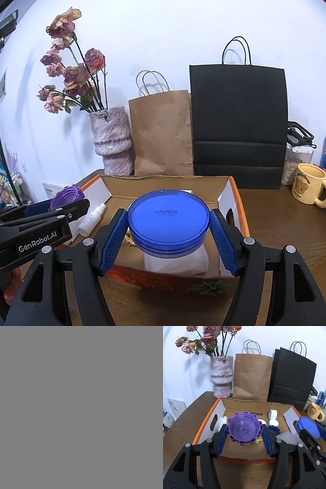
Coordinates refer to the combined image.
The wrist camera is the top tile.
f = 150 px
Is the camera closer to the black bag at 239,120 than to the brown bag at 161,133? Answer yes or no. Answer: yes
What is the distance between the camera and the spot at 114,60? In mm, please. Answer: around 466 millimetres
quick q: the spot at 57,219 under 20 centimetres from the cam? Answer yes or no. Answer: yes
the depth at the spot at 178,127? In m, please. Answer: around 0.427 metres
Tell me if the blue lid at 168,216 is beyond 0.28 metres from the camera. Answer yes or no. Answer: no
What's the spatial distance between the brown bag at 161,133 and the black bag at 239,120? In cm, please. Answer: around 22.3 centimetres
